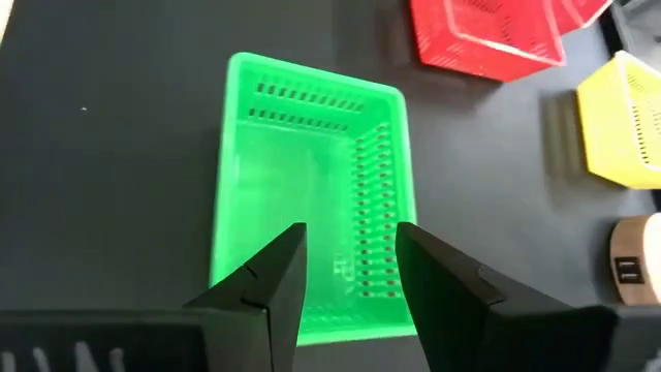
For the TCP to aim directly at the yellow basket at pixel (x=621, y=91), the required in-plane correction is 32.3 cm to the right and 2.2 cm up.
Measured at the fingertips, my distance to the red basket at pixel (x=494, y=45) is 28.6 cm.
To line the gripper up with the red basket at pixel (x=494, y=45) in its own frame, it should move 14.1 cm to the right and 6.7 cm up.
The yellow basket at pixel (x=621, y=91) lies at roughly 38.2 cm from the camera.
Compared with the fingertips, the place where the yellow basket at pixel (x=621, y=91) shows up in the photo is higher.
